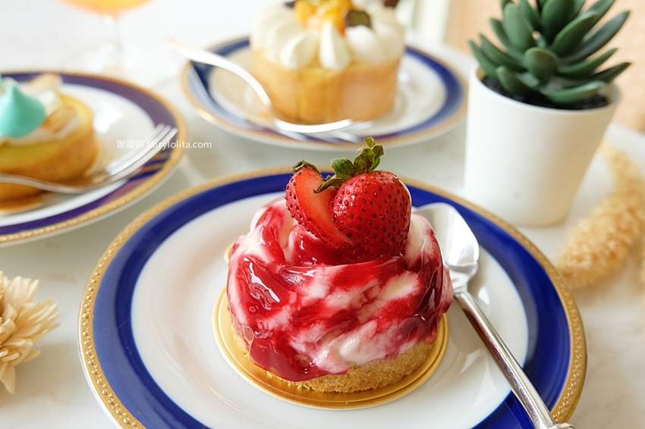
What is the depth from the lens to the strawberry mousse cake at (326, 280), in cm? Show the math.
Opposite edges: (370, 137), (370, 389)
True size parallel to the image plane ≈ 8.9 cm
Size in the image = 389 − 137 = 252 px
Focal length ≈ 590 px
Distance = focal length × true size / size in the image = 590 × 8.9 / 252 = 20.8 cm
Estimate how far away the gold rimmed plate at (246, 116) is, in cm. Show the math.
Opposite edges: (182, 89), (466, 103)
True size parallel to the image plane ≈ 19.0 cm
Size in the image = √((466 − 182)² + (103 − 89)²) = 284 px
Distance = focal length × true size / size in the image = 590 × 19.0 / 284 = 39.5 cm
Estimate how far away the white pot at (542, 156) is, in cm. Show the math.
Opposite edges: (479, 68), (479, 204)
True size parallel to the image plane ≈ 6.9 cm
Size in the image = 204 − 68 = 136 px
Distance = focal length × true size / size in the image = 590 × 6.9 / 136 = 29.9 cm
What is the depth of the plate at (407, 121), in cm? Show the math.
Opposite edges: (182, 88), (465, 104)
True size parallel to the image plane ≈ 19.0 cm
Size in the image = √((465 − 182)² + (104 − 88)²) = 283 px
Distance = focal length × true size / size in the image = 590 × 19.0 / 283 = 39.6 cm
